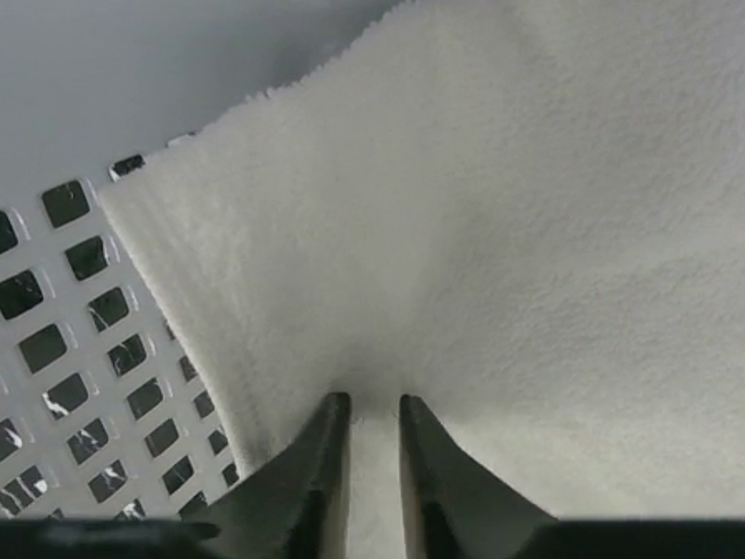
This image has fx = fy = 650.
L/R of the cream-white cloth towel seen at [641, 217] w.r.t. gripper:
right
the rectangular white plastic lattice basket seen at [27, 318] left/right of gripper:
left
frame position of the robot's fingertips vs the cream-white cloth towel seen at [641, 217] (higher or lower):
lower
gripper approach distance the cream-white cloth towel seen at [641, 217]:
0.2 inches
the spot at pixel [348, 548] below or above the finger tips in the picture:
below
